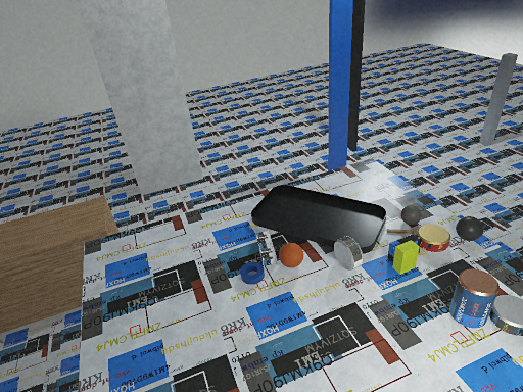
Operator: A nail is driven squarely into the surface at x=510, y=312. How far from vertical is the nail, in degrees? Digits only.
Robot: 0
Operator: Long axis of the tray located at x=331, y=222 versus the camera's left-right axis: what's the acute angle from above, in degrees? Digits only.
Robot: 30
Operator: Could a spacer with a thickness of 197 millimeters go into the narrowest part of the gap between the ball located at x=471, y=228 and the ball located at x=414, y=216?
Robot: Nope.
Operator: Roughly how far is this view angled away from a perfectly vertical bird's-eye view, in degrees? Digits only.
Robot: 56
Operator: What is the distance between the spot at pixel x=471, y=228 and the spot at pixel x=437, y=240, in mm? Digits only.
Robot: 94
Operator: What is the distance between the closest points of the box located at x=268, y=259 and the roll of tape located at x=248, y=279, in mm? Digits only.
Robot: 11
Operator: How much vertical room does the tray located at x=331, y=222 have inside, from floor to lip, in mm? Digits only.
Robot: 23
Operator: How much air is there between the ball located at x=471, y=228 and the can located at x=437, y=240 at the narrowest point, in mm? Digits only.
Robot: 24
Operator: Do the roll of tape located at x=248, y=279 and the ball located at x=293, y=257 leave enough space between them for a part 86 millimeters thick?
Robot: Nope.
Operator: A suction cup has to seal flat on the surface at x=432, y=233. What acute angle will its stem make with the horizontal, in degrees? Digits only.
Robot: 90
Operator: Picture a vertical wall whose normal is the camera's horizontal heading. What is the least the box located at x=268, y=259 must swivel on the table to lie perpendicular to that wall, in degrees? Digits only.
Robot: 6
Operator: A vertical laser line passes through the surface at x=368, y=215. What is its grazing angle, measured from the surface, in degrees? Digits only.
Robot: 90
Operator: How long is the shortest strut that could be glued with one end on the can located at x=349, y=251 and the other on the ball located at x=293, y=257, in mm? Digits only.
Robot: 82
